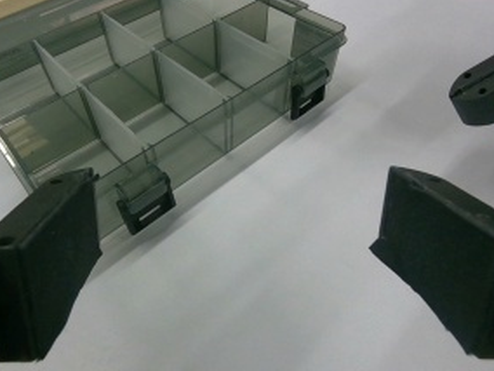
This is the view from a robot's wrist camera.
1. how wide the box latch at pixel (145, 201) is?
2.6 centimetres
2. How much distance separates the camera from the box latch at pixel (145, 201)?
17.4 centimetres
